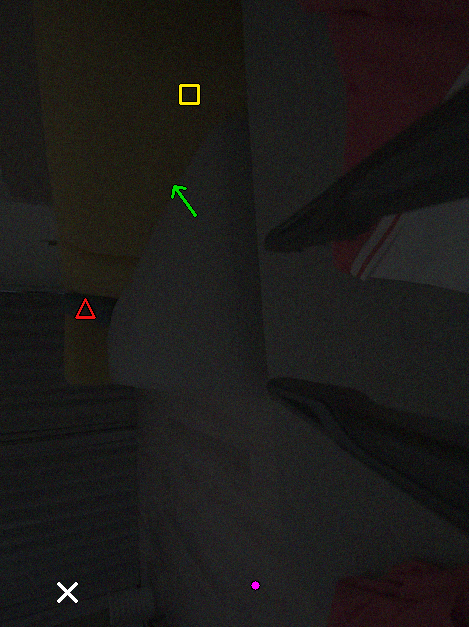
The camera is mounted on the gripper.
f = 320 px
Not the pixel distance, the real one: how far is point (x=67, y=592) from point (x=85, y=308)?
2.845 metres
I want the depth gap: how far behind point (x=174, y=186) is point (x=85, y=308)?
1.294 metres
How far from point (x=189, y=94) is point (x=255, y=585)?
1.522 metres
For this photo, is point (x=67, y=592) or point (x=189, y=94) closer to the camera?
Point (x=189, y=94)
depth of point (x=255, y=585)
1.121 metres
